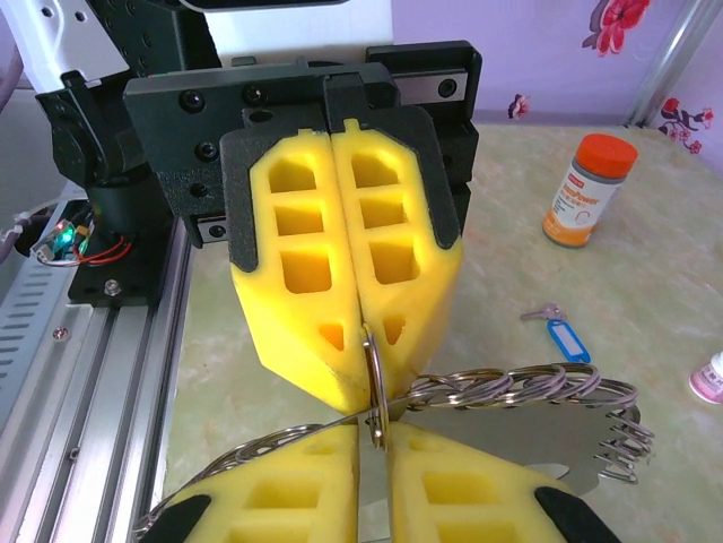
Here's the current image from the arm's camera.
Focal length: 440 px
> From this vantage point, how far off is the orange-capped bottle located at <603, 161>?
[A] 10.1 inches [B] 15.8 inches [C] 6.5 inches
B
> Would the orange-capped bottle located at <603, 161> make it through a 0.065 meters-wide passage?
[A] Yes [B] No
A
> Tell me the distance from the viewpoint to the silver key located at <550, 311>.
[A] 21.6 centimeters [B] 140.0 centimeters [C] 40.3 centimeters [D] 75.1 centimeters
C
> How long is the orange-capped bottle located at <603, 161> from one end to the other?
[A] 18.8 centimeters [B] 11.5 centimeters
B
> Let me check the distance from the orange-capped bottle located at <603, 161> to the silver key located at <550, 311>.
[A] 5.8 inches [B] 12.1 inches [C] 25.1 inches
A
